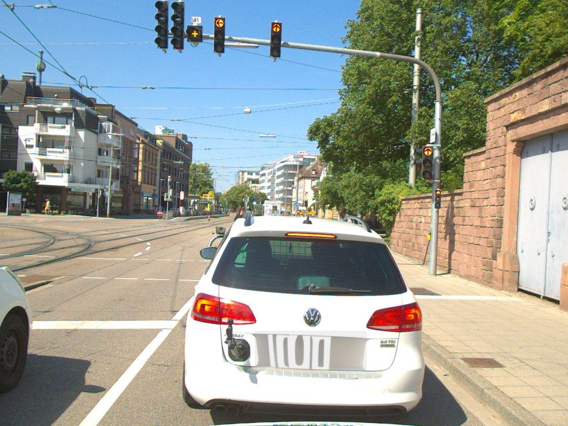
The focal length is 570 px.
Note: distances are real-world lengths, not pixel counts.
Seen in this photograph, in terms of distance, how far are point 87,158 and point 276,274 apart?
7236 cm

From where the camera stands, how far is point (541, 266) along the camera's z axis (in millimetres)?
10597

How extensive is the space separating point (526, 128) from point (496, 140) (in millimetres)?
1335

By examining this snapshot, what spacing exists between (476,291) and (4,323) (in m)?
8.99

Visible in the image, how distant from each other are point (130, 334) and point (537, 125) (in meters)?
8.04

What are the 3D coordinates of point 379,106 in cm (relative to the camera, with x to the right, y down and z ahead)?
(412, -436, 2461)

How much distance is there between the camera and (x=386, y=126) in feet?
83.6

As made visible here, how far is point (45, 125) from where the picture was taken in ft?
229

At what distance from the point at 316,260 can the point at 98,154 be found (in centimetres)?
7628

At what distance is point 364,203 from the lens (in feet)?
126

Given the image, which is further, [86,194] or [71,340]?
[86,194]

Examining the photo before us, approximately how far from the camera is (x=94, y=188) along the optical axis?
70883mm

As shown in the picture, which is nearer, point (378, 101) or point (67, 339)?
point (67, 339)

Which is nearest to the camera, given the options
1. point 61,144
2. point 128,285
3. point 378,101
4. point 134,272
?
point 128,285

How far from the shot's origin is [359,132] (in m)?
25.8

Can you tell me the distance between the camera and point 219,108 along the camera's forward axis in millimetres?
42054

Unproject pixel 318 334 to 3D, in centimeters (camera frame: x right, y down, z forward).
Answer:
(21, 72, 355)

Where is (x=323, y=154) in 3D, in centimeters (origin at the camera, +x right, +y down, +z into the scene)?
(203, -285, 2910)

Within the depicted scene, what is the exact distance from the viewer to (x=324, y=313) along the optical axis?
3.51m

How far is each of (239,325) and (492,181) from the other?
33.2 ft

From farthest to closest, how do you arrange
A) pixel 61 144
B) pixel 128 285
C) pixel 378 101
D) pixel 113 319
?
pixel 61 144, pixel 378 101, pixel 128 285, pixel 113 319

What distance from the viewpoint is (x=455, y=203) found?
49.8 ft

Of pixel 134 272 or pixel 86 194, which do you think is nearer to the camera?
pixel 134 272
